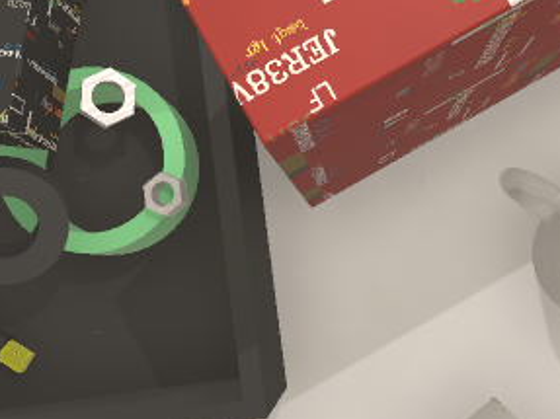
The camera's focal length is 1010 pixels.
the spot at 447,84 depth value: 15in
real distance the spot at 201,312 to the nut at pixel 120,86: 5in
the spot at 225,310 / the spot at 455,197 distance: 6in
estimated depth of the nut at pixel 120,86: 20in
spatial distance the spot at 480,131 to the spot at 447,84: 8in
